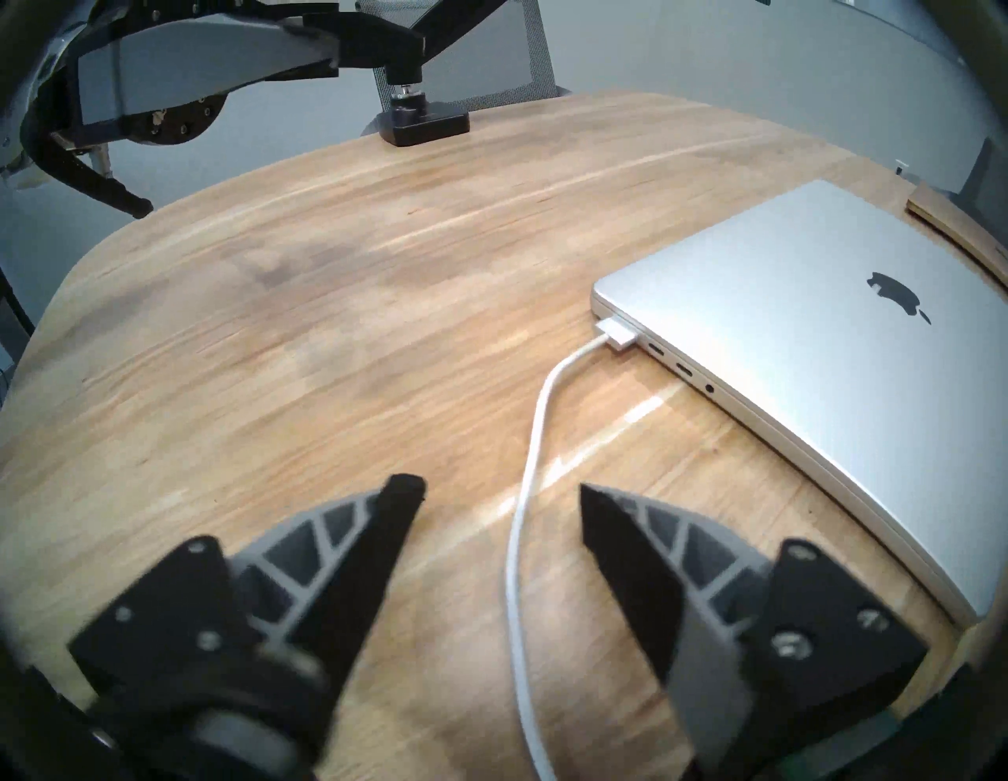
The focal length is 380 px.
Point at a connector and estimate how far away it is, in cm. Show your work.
Position in the image: (621, 334)
Edges: (600, 320), (631, 345)
Span in the image = √((631 - 600)² + (345 - 320)²) = 40 px
Real span ≈ 1.8 cm
Depth = focal length · real span / span in the image = 380 · 1.8 / 40 = 17.1 cm
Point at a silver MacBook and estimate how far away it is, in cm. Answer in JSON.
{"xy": [831, 326], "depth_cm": 16.0}
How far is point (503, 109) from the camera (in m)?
0.514
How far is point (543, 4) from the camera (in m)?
1.452
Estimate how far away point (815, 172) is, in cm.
35.5
